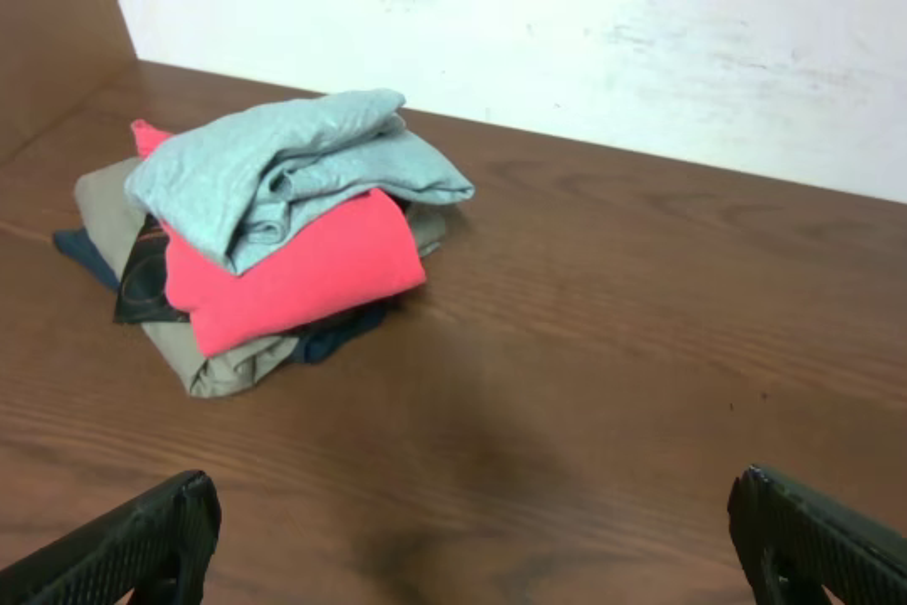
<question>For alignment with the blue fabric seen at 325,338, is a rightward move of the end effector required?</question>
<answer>no</answer>
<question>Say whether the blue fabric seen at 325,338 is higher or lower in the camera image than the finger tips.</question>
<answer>higher</answer>
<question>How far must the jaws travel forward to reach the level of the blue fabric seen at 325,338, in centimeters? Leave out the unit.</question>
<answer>32.1</answer>
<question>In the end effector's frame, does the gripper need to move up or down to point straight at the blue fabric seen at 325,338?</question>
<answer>down</answer>
